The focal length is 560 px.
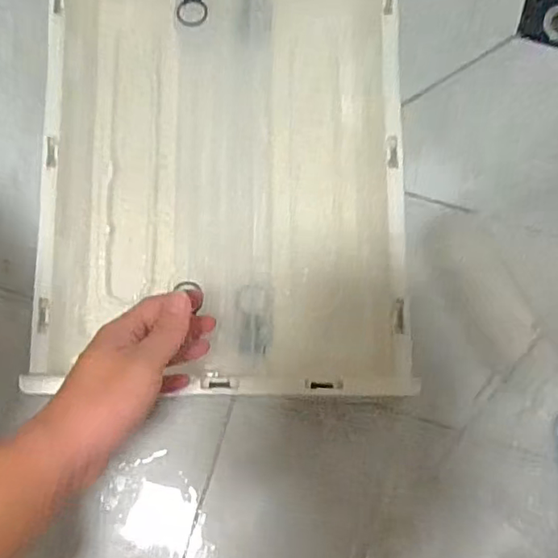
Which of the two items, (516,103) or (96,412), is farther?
(516,103)

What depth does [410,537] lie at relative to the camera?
52.9 centimetres

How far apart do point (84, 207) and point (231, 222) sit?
14.7 centimetres

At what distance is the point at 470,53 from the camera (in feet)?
2.304

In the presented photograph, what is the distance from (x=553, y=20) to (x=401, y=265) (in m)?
0.392

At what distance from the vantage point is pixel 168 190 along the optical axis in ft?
1.895

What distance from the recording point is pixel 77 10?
60.3 cm

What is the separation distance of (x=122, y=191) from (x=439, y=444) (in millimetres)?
401

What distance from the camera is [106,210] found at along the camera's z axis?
56.0 centimetres

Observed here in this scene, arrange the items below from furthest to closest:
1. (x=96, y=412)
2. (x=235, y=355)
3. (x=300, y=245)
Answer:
1. (x=300, y=245)
2. (x=235, y=355)
3. (x=96, y=412)

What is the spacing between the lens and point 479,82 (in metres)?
0.648

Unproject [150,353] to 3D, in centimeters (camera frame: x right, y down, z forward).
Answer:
(-8.0, 4.7, 34.0)

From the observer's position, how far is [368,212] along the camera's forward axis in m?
0.569

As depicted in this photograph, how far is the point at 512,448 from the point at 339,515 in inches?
6.91

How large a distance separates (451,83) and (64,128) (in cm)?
40.8

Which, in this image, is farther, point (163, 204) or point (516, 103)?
point (516, 103)

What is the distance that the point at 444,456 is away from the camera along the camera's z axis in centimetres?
54.0

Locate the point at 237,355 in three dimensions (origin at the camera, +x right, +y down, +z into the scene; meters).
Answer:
(-0.039, 0.071, 0.510)

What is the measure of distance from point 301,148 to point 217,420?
291 millimetres

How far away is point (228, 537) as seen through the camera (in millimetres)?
509

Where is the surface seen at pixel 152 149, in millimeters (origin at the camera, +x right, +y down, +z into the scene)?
(-132, -132, 593)

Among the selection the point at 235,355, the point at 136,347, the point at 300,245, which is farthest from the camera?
the point at 300,245
